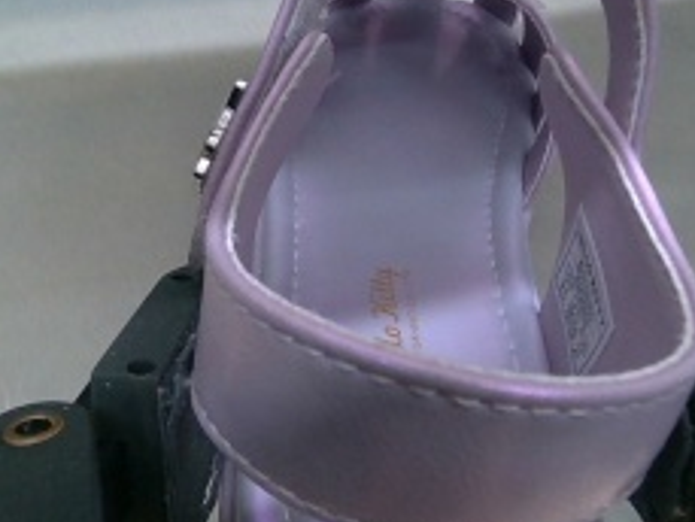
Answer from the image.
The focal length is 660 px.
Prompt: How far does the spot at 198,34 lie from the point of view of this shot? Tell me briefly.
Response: Looks like 0.231 meters.

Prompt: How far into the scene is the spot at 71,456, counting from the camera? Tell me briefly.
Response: 0.062 meters.

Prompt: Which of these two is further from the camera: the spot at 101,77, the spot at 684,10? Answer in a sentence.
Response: The spot at 684,10 is further away.

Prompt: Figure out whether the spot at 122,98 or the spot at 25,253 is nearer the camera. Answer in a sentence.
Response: The spot at 25,253 is nearer the lens.

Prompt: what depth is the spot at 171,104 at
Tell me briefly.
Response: Depth: 0.204 meters.

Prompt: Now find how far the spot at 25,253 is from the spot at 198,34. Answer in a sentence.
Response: It comes to 0.107 meters.

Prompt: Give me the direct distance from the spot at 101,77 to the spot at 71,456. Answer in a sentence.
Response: That's roughly 0.176 meters.

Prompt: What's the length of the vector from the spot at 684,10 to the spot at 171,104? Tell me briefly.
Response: Best guess: 0.196 meters.

